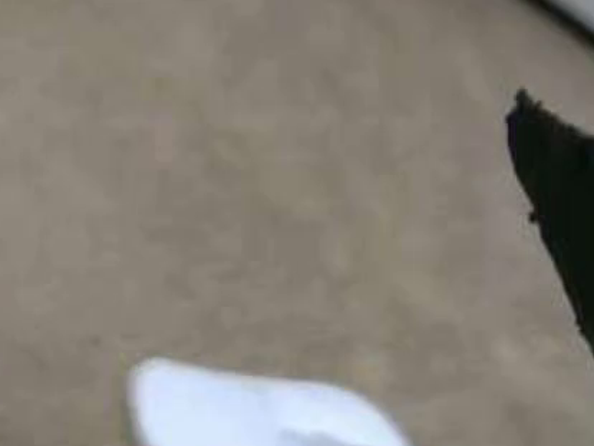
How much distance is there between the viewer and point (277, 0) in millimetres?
1222

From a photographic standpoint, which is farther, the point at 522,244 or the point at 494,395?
the point at 522,244

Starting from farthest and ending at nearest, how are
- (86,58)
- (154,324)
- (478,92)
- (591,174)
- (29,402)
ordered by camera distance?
(478,92) → (86,58) → (154,324) → (29,402) → (591,174)

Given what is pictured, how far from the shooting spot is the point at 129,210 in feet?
2.289

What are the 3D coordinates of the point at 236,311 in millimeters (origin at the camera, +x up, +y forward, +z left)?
(-64, 695, 63)

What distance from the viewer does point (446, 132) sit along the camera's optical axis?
4.032 ft

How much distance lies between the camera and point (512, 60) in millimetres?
1667

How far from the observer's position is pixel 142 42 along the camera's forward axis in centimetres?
90.5

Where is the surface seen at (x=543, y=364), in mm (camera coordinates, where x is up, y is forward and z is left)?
(-127, 936, -293)

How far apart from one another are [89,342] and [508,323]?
0.576 m

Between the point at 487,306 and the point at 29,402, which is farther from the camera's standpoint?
the point at 487,306

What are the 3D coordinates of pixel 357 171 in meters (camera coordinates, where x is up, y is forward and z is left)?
(0.056, 0.994, -0.079)

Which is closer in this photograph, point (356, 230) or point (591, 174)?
point (591, 174)

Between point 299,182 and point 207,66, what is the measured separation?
18.7cm

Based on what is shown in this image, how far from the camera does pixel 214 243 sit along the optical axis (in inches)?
29.07

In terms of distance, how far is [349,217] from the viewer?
911 millimetres

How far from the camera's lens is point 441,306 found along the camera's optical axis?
895 mm

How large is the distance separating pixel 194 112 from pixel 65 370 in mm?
382

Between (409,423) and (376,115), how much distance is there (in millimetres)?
488

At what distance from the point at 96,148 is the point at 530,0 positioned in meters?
1.666

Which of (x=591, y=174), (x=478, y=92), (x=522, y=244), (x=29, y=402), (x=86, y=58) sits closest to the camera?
(x=591, y=174)

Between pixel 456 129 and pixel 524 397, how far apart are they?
0.474 m

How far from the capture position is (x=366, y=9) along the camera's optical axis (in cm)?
141.3
